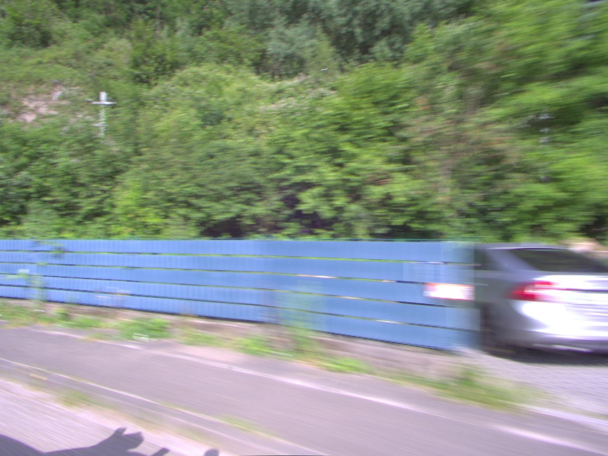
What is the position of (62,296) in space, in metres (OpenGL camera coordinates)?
(-3.96, -1.08, -5.91)

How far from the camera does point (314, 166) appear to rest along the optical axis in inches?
423

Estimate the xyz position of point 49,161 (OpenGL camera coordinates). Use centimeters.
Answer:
(-903, 226, -1280)

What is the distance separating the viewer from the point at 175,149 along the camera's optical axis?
13.4 metres

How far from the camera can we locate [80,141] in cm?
1194

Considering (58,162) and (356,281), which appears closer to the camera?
(356,281)

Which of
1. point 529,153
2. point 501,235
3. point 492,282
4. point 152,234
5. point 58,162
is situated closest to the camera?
point 492,282

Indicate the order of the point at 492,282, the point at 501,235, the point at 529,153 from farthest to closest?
the point at 501,235 > the point at 529,153 > the point at 492,282

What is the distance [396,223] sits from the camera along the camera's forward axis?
35.8 ft

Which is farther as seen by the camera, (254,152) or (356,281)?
(254,152)

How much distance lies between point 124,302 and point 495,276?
5200 mm

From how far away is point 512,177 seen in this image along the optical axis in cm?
1012

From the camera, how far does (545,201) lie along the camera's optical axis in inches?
381

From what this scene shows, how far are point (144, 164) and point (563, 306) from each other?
11280mm

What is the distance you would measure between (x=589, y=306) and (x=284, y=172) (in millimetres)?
8776

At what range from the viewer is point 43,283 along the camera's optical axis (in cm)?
610

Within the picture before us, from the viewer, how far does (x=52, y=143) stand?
12479mm

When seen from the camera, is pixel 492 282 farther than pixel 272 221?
No

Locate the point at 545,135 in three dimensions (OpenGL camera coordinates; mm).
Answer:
(6509, 2412, -10476)

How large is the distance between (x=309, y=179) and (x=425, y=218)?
3.60m

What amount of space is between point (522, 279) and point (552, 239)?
7.94 metres

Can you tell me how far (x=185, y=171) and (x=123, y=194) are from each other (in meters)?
1.95

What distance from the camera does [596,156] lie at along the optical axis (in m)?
10.1
